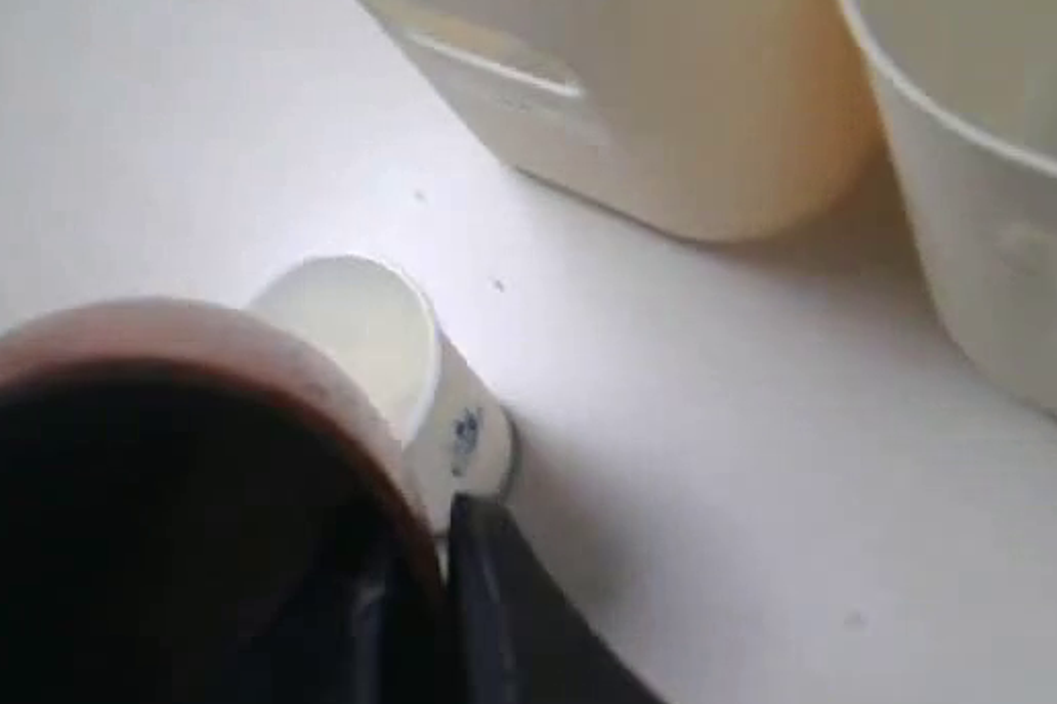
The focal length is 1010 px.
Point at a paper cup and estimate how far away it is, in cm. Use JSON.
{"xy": [390, 338], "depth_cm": 32.0}
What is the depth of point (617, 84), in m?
0.251
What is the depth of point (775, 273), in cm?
32.6
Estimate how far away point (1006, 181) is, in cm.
17.3
